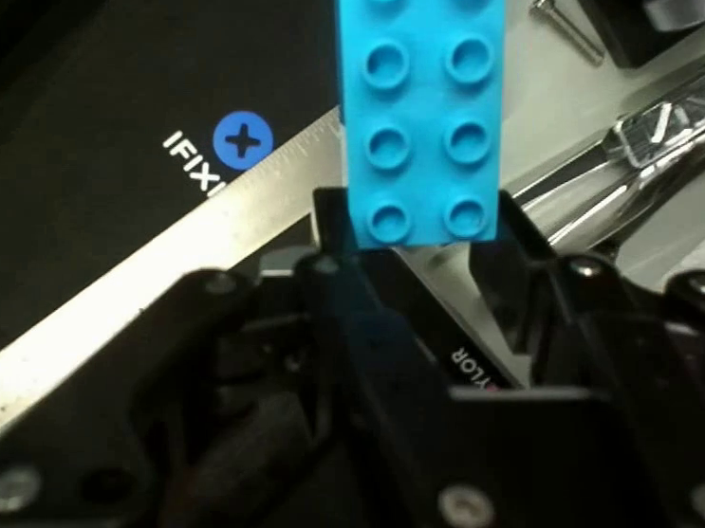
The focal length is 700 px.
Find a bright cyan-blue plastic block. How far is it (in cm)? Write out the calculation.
Location: (427, 88)
Endpoints: (340, 89), (502, 83)
Apparent size = sqrt((502 - 340)^2 + (89 - 83)^2) = 162 px
Physical size ≈ 3.2 cm
Distance = focal length * physical size / apparent size = 700 * 3.2 / 162 = 13.8 cm
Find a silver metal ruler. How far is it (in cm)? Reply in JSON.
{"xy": [90, 306], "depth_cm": 27.3}
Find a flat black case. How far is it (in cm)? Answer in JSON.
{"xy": [62, 126], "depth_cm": 26.8}
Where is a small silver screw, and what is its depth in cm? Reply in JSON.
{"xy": [567, 26], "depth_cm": 25.5}
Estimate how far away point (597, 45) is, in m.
0.26
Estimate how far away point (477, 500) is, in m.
0.07
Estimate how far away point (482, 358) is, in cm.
24.9
